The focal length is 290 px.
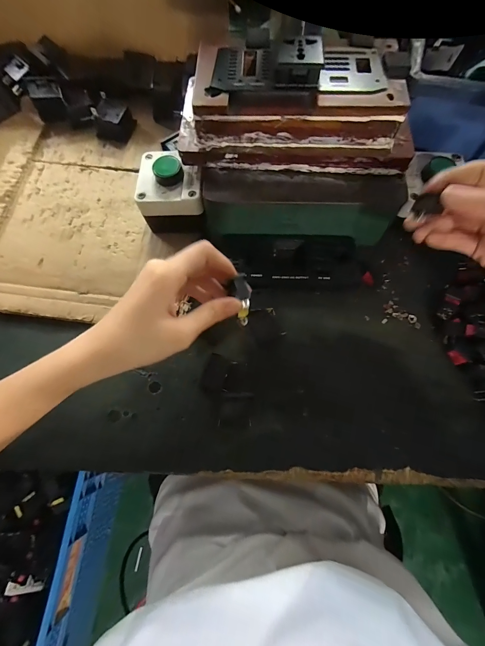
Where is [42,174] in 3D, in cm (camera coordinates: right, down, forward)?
(-24.7, -18.5, 35.8)

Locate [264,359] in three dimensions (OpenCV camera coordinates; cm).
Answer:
(2.2, 3.7, 29.0)

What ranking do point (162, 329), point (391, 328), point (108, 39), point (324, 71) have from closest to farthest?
point (162, 329) → point (324, 71) → point (391, 328) → point (108, 39)

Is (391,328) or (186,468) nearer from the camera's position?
(186,468)

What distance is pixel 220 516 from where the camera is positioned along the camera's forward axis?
0.336 m

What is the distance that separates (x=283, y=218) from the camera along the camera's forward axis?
0.294 m

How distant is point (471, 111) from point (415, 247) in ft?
0.434

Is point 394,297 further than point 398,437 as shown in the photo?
Yes

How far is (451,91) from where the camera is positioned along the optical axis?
273 millimetres

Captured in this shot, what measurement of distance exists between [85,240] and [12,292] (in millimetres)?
93

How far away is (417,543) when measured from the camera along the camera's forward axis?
0.821 meters

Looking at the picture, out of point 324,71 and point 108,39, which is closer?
point 324,71

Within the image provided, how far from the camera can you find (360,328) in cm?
30.0

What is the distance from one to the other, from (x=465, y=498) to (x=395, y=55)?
111.9cm

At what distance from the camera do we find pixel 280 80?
24.0 cm

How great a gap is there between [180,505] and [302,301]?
296 millimetres

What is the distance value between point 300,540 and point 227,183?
0.373 metres

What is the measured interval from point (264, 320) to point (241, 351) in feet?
0.133

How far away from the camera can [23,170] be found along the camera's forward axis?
356 millimetres

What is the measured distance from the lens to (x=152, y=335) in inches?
7.95

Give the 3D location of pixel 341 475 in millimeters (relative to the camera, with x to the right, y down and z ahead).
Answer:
(87, 134, 254)

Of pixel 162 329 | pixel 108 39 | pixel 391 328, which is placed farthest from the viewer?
pixel 108 39

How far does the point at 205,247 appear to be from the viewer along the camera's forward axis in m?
0.211
